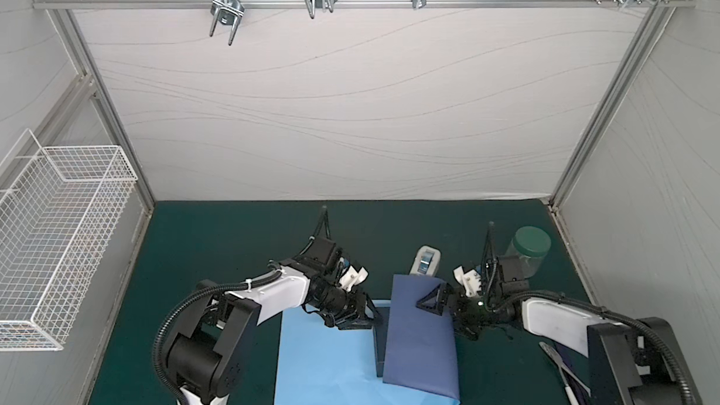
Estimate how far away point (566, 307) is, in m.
0.63
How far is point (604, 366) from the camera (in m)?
0.50
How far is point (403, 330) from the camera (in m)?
0.90
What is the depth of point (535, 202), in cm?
127.2
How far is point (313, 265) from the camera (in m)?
0.82
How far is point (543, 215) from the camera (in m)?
1.24
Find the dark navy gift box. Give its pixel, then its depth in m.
(380, 329), 0.913 m
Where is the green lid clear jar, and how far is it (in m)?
(531, 244), 1.009 m
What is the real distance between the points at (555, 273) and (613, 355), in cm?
63.7
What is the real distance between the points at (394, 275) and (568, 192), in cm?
62.3
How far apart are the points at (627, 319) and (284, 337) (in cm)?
66.2
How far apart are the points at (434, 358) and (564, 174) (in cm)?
69.8
